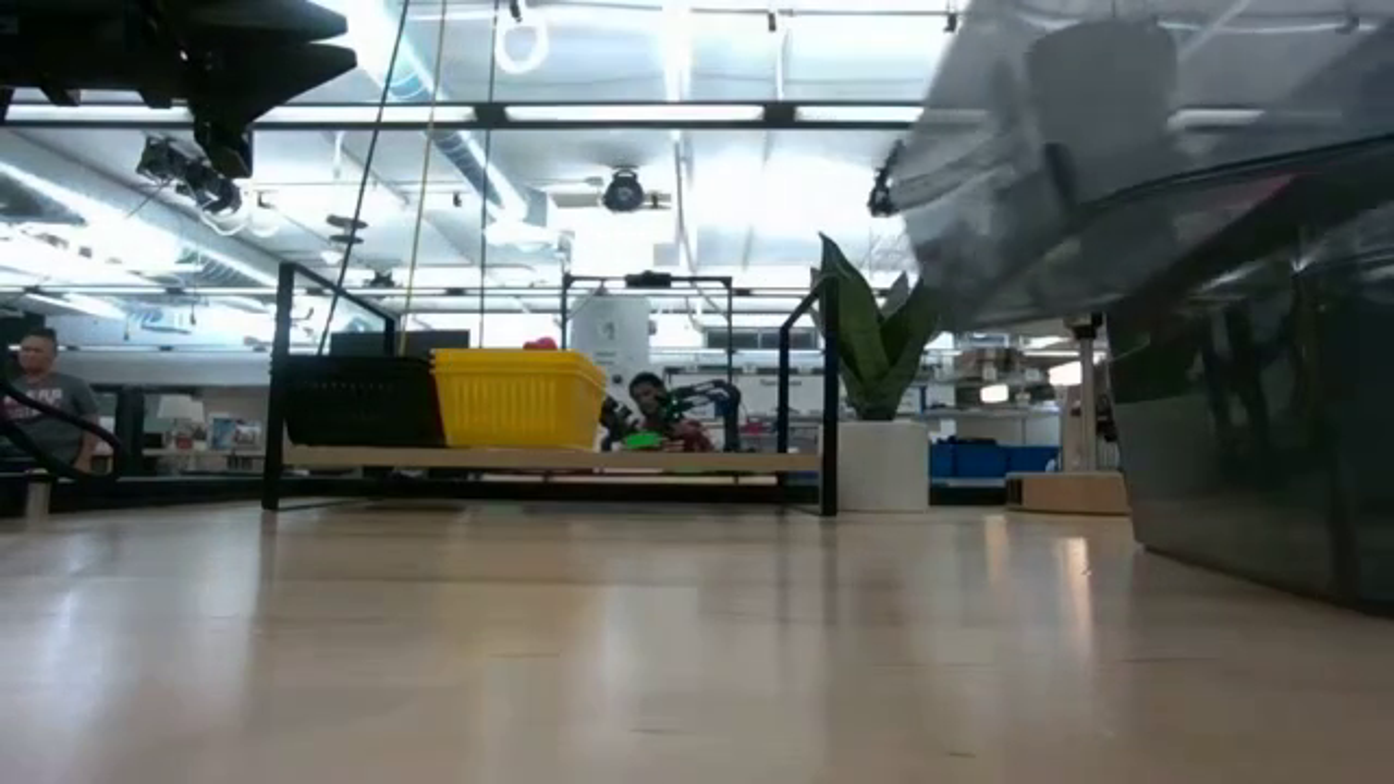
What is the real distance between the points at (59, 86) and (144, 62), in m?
0.046
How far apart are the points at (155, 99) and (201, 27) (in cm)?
6.5
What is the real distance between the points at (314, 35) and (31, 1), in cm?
11.9
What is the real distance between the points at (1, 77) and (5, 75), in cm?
0.4
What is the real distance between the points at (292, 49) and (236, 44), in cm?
4.9
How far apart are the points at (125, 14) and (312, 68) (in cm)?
8.3
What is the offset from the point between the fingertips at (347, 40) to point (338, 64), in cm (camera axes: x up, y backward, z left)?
-1.0, -0.7, 0.9
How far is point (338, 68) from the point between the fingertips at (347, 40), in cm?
1.7
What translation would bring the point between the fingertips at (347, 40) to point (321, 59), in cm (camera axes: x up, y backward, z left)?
-0.8, -0.6, 1.8
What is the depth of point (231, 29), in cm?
35.3
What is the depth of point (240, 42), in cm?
36.3
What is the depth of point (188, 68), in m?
0.390
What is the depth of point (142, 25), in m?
0.367
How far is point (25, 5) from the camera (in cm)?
33.5
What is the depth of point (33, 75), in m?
0.353
